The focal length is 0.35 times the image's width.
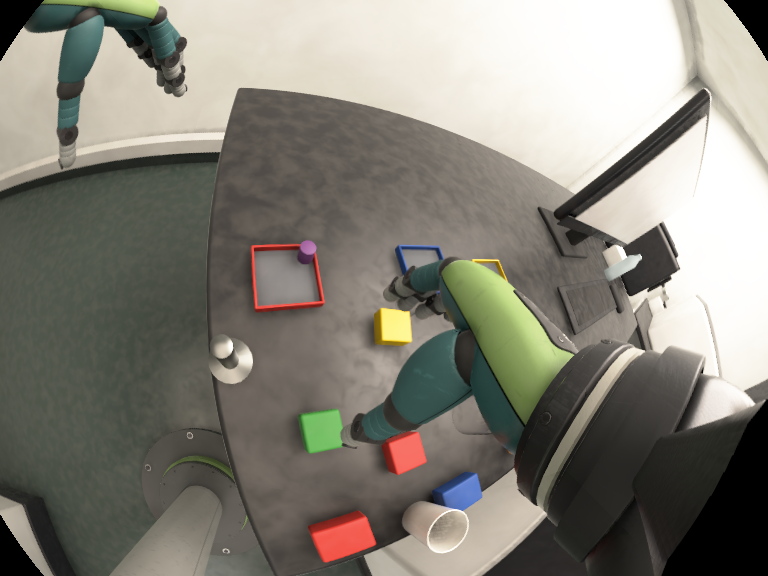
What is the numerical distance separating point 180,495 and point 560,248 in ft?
4.971

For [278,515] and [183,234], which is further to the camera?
[183,234]

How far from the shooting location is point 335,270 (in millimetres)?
418

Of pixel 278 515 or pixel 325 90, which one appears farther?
pixel 325 90

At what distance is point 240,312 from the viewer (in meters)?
0.326

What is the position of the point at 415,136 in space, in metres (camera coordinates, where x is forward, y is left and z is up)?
(0.729, -0.096, 0.463)

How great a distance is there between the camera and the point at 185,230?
3.354 feet

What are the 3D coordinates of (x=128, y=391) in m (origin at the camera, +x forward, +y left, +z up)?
(0.653, 0.999, -0.405)

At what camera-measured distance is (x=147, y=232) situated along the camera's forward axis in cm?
91.9

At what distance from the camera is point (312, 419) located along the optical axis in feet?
0.932

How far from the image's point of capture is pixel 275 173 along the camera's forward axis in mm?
445

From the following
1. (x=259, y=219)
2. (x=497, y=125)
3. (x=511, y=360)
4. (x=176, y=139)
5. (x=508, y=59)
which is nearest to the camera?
(x=511, y=360)

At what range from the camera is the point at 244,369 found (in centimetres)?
29.4

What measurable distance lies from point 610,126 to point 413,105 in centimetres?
212.1

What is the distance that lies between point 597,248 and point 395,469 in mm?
1633

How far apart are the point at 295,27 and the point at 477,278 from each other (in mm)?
1410

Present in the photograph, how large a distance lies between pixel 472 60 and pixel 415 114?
514 millimetres

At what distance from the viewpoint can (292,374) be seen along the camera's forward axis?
0.324 m

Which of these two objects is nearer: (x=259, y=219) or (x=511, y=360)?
(x=511, y=360)

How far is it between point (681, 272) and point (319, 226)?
3243 millimetres

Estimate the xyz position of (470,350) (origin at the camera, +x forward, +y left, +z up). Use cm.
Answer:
(9.1, -3.1, -2.2)

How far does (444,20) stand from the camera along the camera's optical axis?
2.765ft

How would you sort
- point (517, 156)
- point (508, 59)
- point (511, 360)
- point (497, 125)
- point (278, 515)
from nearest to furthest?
1. point (511, 360)
2. point (278, 515)
3. point (508, 59)
4. point (497, 125)
5. point (517, 156)
